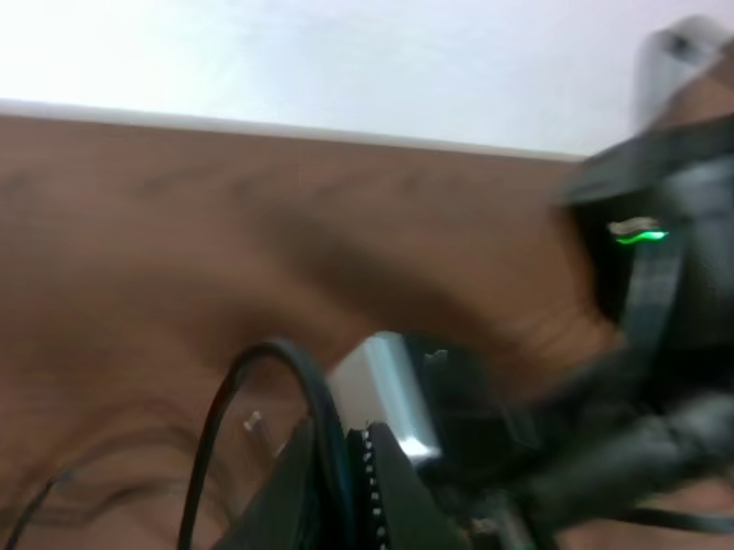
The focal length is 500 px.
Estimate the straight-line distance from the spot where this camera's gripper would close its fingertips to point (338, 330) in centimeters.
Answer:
39.2

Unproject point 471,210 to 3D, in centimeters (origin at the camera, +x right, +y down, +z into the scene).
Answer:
(14.7, -9.2, 71.0)

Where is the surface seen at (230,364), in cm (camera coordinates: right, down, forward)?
(-11.6, 7.6, 41.5)

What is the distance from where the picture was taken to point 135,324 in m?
0.396

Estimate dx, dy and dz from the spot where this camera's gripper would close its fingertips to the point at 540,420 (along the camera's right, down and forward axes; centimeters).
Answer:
(7.1, 2.2, 9.7)

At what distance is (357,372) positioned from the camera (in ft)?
0.496

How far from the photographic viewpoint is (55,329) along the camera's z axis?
36.5cm

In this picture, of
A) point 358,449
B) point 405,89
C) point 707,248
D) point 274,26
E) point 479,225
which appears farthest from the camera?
point 479,225

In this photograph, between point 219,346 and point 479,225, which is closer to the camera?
point 219,346

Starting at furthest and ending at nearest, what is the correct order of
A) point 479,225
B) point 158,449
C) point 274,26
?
point 479,225
point 274,26
point 158,449

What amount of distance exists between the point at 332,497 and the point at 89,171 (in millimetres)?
482

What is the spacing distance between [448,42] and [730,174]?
0.521 metres

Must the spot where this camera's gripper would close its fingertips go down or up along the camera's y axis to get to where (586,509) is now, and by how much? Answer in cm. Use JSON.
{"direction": "down", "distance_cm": 5.0}

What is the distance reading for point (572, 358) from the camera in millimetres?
621

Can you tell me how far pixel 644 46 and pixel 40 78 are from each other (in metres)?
0.793

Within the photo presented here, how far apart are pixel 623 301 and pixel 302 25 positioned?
0.454 metres

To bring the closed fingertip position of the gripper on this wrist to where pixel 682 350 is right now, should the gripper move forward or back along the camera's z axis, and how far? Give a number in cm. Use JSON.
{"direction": "forward", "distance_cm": 6.6}

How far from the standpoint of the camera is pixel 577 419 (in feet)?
0.614

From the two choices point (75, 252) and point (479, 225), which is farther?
point (479, 225)

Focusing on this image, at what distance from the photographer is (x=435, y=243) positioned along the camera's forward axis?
0.629m

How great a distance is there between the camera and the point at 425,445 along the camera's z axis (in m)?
0.131

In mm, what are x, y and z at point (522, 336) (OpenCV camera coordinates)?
(184, 74, 602)

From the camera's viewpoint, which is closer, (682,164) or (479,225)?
(682,164)

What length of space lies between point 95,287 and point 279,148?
0.284 meters

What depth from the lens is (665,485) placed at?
0.174 m

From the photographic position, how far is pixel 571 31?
666mm

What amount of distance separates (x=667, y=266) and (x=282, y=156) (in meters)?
0.501
